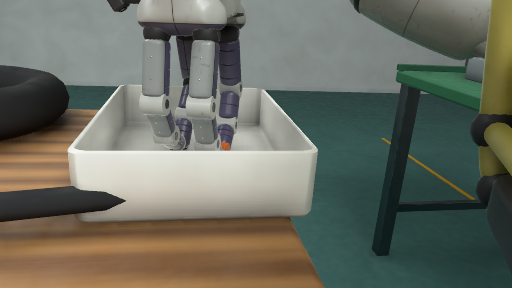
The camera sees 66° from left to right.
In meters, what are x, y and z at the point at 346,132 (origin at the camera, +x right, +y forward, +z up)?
(0.852, 3.724, 0.108)

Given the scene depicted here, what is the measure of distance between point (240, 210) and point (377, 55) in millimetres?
5584

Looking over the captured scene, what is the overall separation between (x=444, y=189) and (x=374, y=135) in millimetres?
1150

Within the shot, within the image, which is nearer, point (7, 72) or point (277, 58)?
point (7, 72)

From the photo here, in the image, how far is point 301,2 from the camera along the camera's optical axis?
16.830 ft

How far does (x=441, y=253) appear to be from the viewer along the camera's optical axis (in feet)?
6.208

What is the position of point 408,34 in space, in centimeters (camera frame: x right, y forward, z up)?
(26.0, 67.4, 18.7)

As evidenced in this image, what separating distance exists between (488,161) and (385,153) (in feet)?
9.251

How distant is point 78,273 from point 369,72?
569.1cm

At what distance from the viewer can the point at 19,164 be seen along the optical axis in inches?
19.82

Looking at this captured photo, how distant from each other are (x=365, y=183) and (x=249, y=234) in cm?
236.7

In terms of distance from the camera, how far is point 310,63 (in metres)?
5.419

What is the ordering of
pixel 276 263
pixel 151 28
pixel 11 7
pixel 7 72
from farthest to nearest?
pixel 11 7 > pixel 7 72 > pixel 151 28 > pixel 276 263

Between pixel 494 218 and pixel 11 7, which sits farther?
pixel 11 7

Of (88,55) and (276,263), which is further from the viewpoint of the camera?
(88,55)

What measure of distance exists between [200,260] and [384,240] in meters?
1.642

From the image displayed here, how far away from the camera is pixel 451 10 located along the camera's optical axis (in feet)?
1.973

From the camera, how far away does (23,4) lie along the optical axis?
15.074ft

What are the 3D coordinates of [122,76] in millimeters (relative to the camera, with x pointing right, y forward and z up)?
(-1703, 5049, 861)

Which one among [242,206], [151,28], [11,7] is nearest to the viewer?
[242,206]

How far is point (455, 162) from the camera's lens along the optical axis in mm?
3116

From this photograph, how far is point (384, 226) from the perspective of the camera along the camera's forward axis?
1786mm

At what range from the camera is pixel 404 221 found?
2.167 m
